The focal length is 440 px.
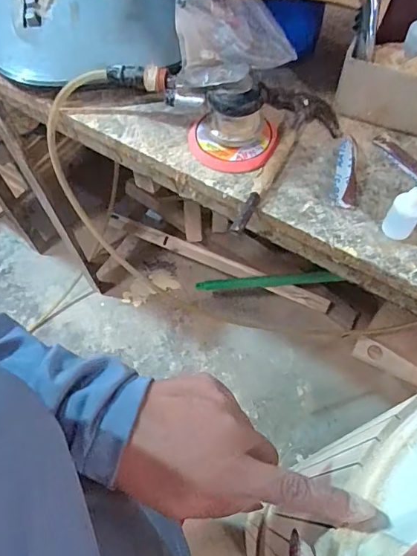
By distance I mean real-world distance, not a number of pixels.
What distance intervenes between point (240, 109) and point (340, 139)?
15.1cm

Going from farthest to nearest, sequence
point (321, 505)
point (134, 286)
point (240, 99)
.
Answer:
1. point (134, 286)
2. point (240, 99)
3. point (321, 505)

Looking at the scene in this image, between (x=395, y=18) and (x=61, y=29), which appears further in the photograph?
(x=61, y=29)

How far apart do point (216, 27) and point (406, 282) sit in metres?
0.35

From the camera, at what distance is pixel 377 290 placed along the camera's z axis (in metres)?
0.53

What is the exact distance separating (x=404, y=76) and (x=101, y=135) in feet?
1.28

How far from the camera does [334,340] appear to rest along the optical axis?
1305 mm

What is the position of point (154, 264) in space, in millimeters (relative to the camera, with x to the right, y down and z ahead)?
(-176, -42, 1457)

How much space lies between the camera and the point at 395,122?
578mm

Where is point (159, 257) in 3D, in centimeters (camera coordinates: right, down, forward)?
(-16.1, -6.6, 145.9)

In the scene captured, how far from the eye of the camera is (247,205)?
1.758 ft

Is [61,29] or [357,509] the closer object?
[357,509]

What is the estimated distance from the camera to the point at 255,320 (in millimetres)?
1401

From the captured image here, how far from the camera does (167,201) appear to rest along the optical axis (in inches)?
53.31

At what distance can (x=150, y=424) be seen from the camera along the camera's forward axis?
25.6 cm

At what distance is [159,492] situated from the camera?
25.2cm

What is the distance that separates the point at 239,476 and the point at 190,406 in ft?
0.16

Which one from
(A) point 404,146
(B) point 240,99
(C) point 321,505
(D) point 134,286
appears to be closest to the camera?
(C) point 321,505

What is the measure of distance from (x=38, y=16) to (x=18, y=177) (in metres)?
0.76

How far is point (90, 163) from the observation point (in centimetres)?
144.7

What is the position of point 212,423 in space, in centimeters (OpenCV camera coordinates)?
(0.3, 8.6, 25.9)

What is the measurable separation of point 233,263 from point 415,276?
0.86m

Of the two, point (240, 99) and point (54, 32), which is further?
point (54, 32)
